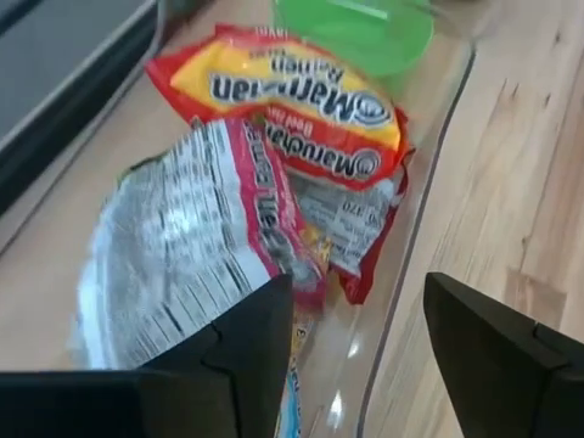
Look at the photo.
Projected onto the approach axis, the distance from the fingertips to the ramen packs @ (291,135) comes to 9.6 cm.
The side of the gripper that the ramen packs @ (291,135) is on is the left.
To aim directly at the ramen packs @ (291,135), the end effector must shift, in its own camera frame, up.
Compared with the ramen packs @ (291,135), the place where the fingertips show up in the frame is lower.
